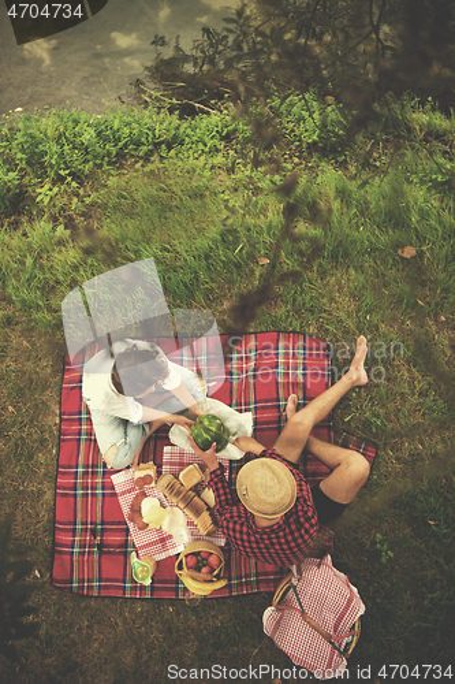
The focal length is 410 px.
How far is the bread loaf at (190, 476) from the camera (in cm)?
323.4
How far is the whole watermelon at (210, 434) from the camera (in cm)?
315.2
